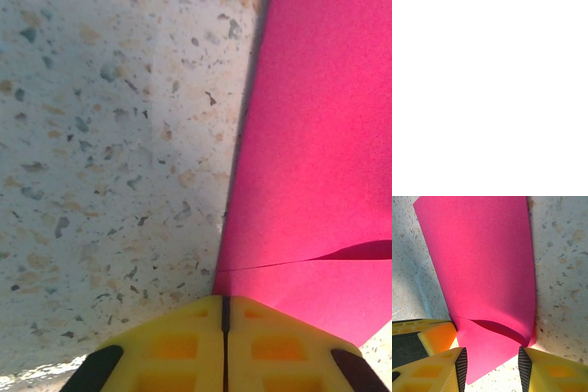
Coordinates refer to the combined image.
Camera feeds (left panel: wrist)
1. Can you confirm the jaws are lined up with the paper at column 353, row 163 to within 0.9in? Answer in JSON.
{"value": false}
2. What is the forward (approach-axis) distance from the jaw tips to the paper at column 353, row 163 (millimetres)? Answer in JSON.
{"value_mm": 21}
